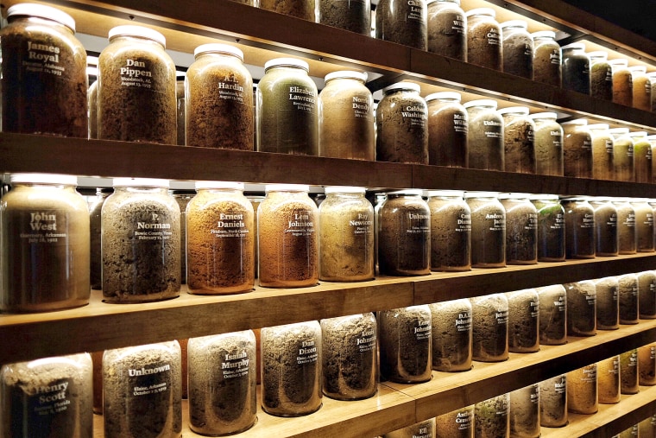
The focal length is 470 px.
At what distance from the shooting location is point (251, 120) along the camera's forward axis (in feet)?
3.56

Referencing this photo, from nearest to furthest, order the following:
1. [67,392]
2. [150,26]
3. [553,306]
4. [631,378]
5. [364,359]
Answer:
[67,392], [150,26], [364,359], [553,306], [631,378]

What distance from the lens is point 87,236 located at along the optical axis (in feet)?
3.02

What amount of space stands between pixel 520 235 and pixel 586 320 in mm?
516

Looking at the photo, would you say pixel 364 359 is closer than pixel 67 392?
No

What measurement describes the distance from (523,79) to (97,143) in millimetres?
1293

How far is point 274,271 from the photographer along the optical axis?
112 centimetres

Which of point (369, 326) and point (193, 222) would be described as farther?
point (369, 326)

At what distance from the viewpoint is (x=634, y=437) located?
2025 mm

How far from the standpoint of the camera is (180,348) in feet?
3.63

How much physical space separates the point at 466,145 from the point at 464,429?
0.85 meters

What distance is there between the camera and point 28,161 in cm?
80

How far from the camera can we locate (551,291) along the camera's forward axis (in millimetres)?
1700

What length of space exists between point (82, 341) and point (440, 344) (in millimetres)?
978

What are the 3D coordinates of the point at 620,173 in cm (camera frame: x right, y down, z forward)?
(124, -19, 200)

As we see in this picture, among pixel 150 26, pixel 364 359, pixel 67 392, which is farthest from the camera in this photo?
pixel 364 359

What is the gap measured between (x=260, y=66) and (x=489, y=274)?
89cm

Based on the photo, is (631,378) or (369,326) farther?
(631,378)

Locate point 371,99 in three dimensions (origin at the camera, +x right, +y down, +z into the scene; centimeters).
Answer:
(12, -32, 127)

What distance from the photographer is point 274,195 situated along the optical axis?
3.77 feet

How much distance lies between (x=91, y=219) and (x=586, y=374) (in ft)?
5.66

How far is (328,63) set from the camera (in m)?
1.25

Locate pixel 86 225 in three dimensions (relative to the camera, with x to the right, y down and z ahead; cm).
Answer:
(-47, 1, 92)
